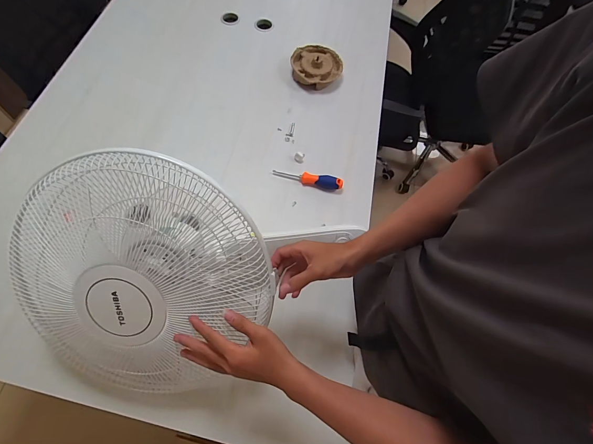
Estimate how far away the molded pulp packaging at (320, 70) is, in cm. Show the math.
Edge pixels: (291, 67), (343, 67)
Real size ≈ 16.7 cm
Size in the image = 343 - 291 = 52 px
Focal length ≈ 300 px
Depth = focal length · real size / size in the image = 300 · 16.7 / 52 = 96.3 cm
